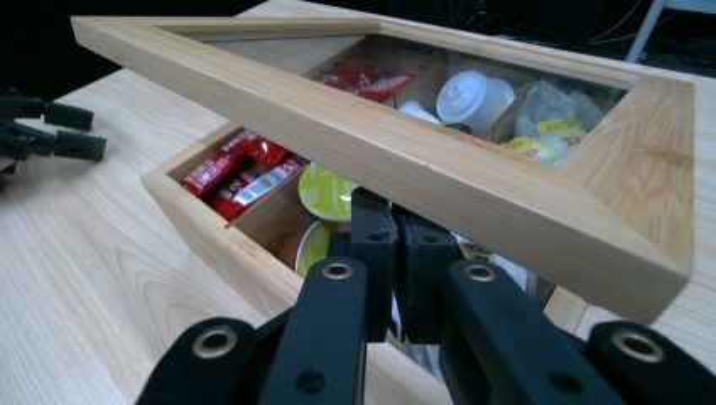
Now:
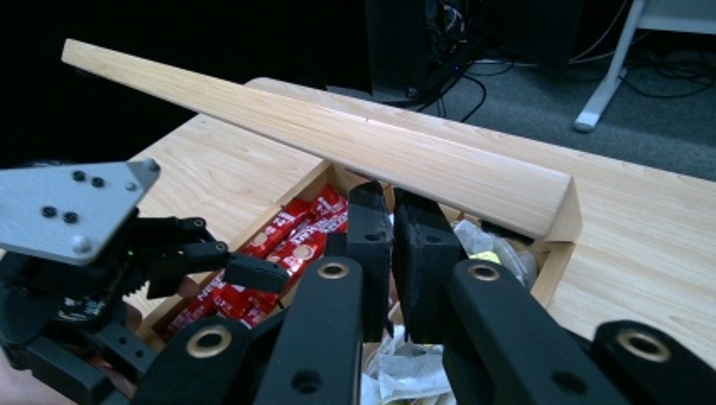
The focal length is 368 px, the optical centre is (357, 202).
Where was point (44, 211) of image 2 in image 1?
out of view
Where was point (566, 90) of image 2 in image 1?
hidden
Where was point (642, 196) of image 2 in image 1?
out of view
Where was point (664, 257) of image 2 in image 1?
out of view
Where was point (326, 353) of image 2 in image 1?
on the gripper
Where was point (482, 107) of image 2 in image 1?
hidden
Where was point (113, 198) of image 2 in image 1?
out of view
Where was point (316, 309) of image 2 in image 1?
on the gripper
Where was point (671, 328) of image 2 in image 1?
out of view
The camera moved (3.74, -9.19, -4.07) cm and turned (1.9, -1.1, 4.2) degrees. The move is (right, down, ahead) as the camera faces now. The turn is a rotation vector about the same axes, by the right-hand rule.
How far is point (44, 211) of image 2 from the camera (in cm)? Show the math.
Same point in image 1: out of view, so can't triangulate
Depth ≈ 13.6 cm
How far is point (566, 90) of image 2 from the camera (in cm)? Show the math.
Same point in image 1: hidden, so can't triangulate
Depth ≈ 158.8 cm
